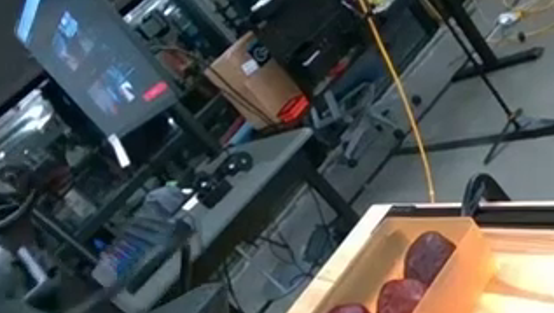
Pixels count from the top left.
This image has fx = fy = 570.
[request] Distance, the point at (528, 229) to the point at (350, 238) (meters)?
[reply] approx 0.376 m
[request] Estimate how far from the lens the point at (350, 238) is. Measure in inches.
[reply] Maybe 37.4 in.
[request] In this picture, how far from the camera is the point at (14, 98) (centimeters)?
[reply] Approximately 333.1 cm.
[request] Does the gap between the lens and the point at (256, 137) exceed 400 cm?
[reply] no
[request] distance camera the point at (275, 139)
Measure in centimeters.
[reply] It's 122.9 cm away.
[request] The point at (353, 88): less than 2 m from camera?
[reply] no
